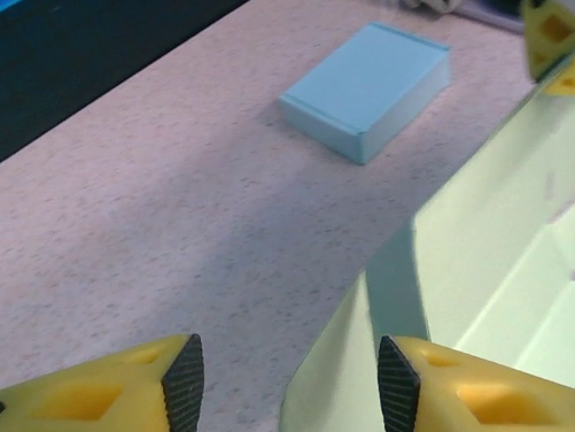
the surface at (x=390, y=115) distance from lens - 43 cm.
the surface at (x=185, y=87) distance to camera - 55 cm.
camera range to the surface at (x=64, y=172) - 49 cm.
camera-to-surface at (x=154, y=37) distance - 58 cm.
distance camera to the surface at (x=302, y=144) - 46 cm.
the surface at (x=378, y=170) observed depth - 43 cm.
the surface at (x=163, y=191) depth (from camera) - 46 cm.
